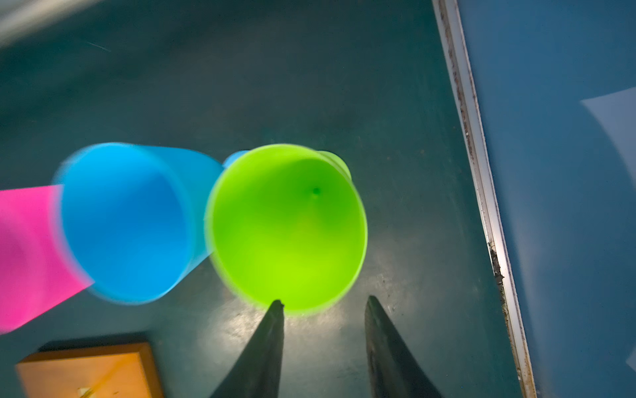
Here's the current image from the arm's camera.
Q: Find the distance between the surface at column 420, row 104 and the surface at column 100, row 156. Answer in millimeters.
A: ~276 millimetres
Q: Estimate how far the surface at column 294, row 35 lies from the surface at column 493, row 317 in the physical scene. Answer in millimeters.
A: ~399 millimetres
Q: Taking 500 millimetres as the threshold, is the surface at column 458, row 273 beyond it from the camera? Yes or no?
A: no
Q: From this vantage point, how far off is the surface at column 100, row 156? Answer in millimeters.
A: ~127 millimetres
Q: For this photo, is the surface at column 532, row 363 or the surface at column 294, row 35 closer to the camera?
A: the surface at column 294, row 35
